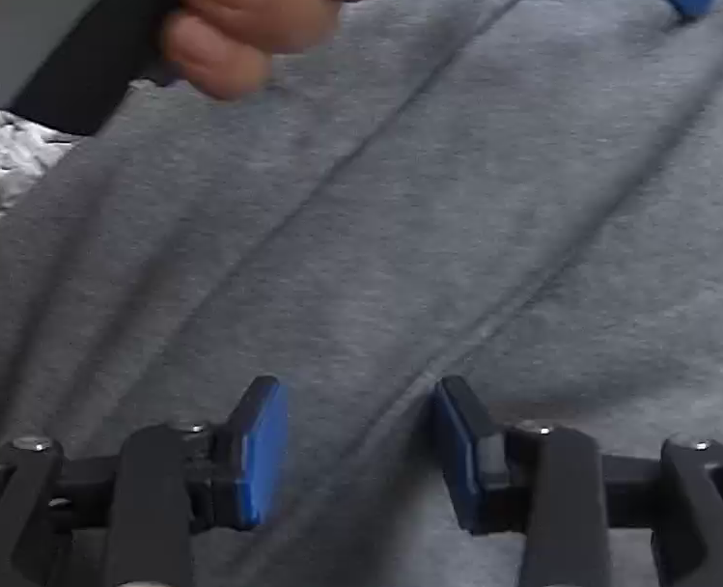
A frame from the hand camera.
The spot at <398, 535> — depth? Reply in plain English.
5.7 in or so.
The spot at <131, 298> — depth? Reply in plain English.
7.8 in or so.
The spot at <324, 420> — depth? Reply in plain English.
6.5 in or so.
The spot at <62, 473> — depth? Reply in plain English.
3.5 in or so.
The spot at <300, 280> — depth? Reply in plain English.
7.4 in or so.
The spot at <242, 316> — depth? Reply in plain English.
7.4 in or so.
